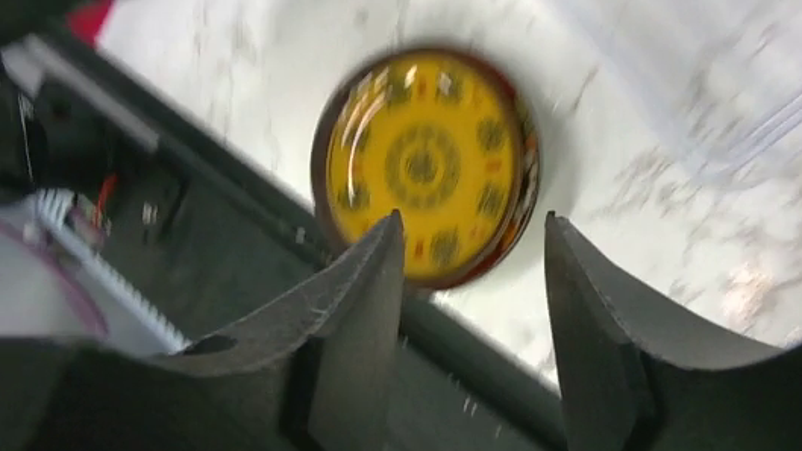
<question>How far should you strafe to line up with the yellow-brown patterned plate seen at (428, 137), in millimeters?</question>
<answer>30 mm left to line up with the yellow-brown patterned plate seen at (428, 137).</answer>
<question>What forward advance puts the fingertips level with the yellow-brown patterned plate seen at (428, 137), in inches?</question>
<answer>The yellow-brown patterned plate seen at (428, 137): 6.5 in.</answer>
